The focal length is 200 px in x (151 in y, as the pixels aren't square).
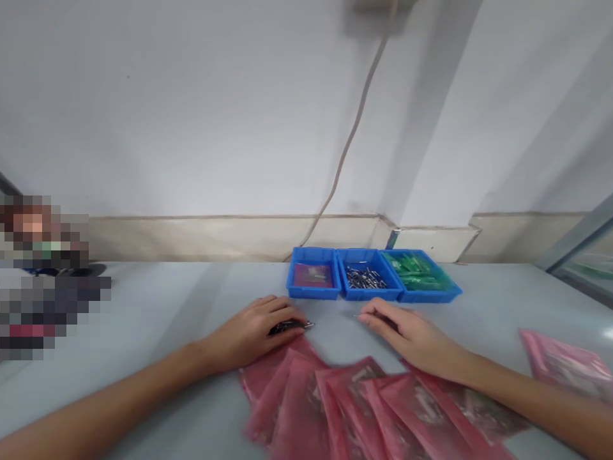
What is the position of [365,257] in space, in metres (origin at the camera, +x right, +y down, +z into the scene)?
(0.140, 0.086, 0.491)

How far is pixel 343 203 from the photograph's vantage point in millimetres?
488

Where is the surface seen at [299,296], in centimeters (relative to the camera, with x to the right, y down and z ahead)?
(-1.3, 16.4, 37.7)

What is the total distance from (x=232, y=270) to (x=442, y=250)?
0.49 m

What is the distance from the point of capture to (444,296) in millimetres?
371

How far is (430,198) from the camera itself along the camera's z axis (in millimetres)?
404

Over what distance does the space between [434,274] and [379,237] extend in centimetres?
18.1

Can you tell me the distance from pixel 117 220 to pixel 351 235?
1.985ft

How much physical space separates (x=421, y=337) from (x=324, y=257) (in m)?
0.26

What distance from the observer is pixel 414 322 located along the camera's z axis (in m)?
0.27

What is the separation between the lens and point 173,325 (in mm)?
334

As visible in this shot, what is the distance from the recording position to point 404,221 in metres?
0.44

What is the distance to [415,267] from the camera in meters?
0.43

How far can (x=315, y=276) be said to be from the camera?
43.3 cm

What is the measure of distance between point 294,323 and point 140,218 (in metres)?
0.49

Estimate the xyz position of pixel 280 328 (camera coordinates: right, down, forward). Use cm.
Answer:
(-4.3, 21.0, 32.6)

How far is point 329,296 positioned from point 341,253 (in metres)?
0.14

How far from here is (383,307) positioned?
297 mm
